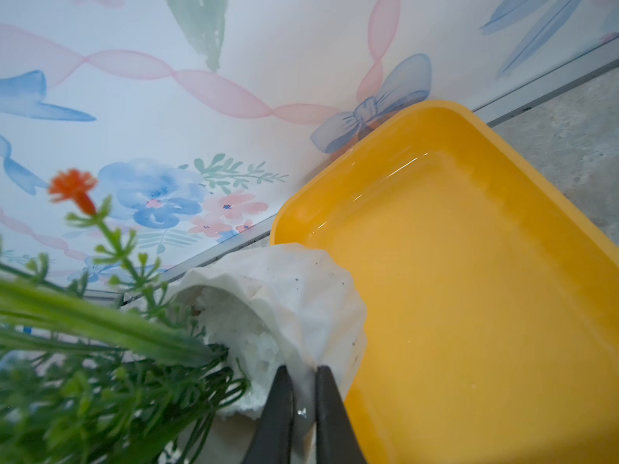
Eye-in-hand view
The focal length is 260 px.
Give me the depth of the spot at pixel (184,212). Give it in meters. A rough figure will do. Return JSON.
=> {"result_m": 0.35}
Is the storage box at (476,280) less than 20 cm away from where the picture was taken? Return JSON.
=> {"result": false}
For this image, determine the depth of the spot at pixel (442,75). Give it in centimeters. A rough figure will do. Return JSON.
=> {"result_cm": 25}
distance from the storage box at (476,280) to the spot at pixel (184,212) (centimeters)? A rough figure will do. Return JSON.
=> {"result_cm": 35}
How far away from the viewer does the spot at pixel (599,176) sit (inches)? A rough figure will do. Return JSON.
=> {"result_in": 9}
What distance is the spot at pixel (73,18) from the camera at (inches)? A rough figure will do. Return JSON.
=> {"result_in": 7}
